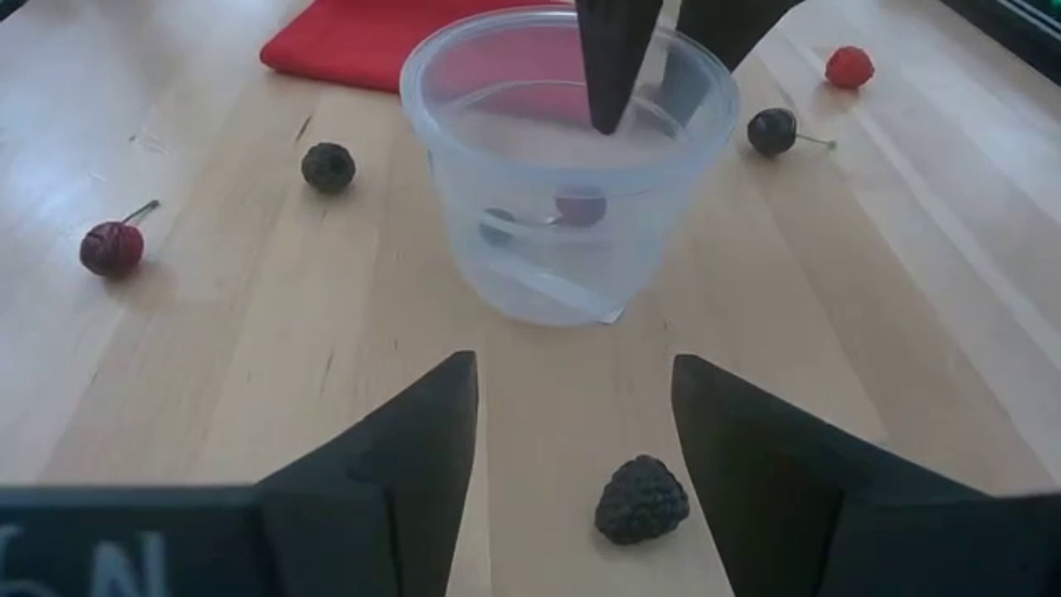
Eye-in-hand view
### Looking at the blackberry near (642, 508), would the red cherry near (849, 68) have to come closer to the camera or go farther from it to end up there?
closer

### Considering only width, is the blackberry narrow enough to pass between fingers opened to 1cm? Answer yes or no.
no

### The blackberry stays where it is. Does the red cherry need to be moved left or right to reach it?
left

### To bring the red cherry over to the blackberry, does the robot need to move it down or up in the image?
down

